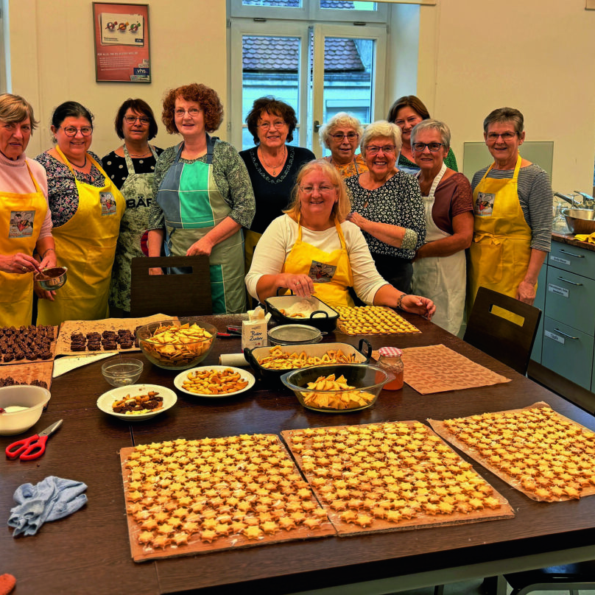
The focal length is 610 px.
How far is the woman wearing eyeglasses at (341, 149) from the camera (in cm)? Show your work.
Edge pixels: (335, 114), (351, 176)
Actual size across the view ≈ 32.9 cm
Size in the image = √((351 − 335)² + (176 − 114)²) = 64 px
Distance from the camera = focal length × actual size / size in the image = 610 × 32.9 / 64 = 313.6 cm
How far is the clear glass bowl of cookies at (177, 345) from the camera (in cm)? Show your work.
Edge pixels: (138, 339), (215, 339)
Actual size across the view ≈ 22.2 cm
Size in the image = 215 − 138 = 77 px
Distance from the camera = focal length × actual size / size in the image = 610 × 22.2 / 77 = 175.9 cm
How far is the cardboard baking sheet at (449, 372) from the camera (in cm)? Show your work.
Edge pixels: (407, 384), (500, 374)
Actual size across the view ≈ 26.7 cm
Size in the image = √((500 − 407)² + (384 − 374)²) = 94 px
Distance from the camera = focal length × actual size / size in the image = 610 × 26.7 / 94 = 173.3 cm
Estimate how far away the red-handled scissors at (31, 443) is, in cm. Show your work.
Edge pixels: (5, 451), (62, 423)
Actual size across the view ≈ 13.7 cm
Size in the image = √((62 − 5)² + (451 − 423)²) = 64 px
Distance from the camera = focal length × actual size / size in the image = 610 × 13.7 / 64 = 130.6 cm
